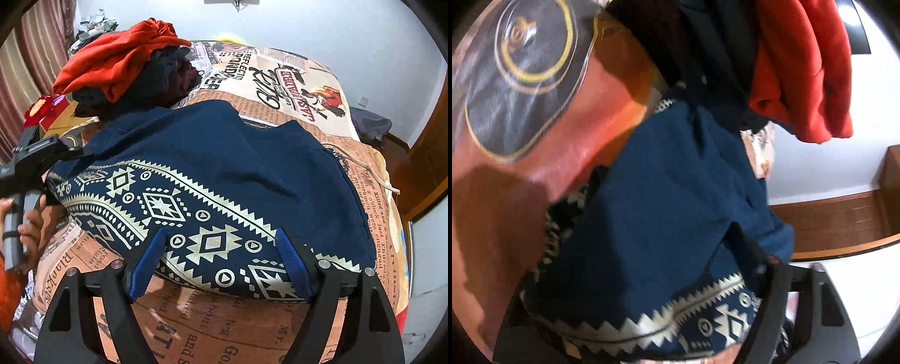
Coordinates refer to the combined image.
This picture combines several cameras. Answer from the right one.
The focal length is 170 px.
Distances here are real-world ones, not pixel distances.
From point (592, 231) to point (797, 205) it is 241 cm.
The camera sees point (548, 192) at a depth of 9 cm.
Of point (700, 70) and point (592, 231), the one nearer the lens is point (592, 231).
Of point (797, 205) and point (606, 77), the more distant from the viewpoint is point (797, 205).
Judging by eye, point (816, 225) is 150 cm from the camera.
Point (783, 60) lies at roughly 9 cm from the camera.
